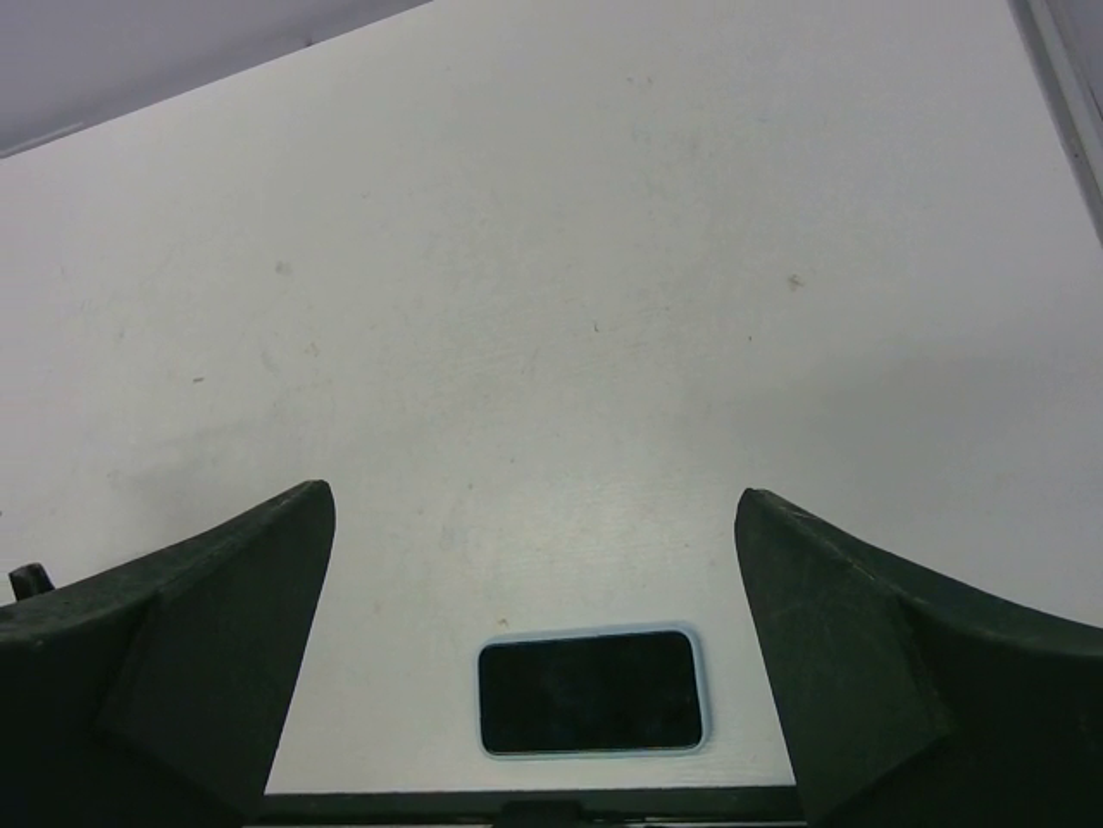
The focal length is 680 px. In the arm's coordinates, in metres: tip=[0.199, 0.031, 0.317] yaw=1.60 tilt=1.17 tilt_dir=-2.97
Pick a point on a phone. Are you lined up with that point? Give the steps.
Phone: at (588, 690)
Going straight down, the gripper lands at: (699, 571)
Offset right in the picture ≈ -0.074 m
Offset up in the picture ≈ -0.075 m
Picture right, in the arm's axes = (cos(yaw), sin(yaw)) = (cos(1.60), sin(1.60)) = (-0.029, 1.000)
Picture up, in the arm's axes = (-sin(yaw), cos(yaw)) = (-1.000, -0.029)
Move = offset right · picture right + offset up · picture up = -0.074 · (-0.029, 1.000) + (-0.075) · (-1.000, -0.029) = (0.077, -0.072) m
Target = tip + move = (0.199, 0.031) + (0.077, -0.072) = (0.276, -0.041) m
Length of the move = √(0.077² + (-0.072)²) = 0.105 m
Lined up (within 0.02 m)? 0.105 ≥ 0.02, so no
